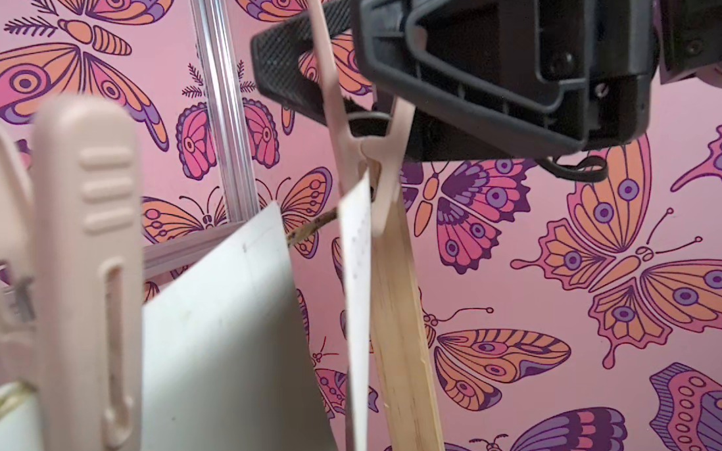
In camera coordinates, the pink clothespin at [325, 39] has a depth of 14cm.
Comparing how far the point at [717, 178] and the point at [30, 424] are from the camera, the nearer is the point at [30, 424].
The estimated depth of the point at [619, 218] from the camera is 48cm.
